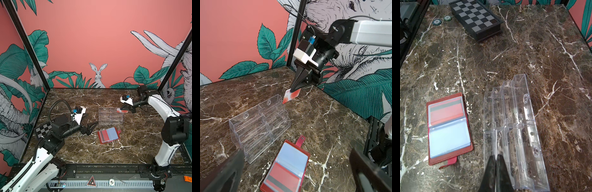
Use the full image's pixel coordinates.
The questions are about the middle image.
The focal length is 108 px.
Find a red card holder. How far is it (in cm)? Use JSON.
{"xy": [307, 155], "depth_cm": 38.9}
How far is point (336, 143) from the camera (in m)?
0.471
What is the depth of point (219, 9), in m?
0.445
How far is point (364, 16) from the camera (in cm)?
56.7
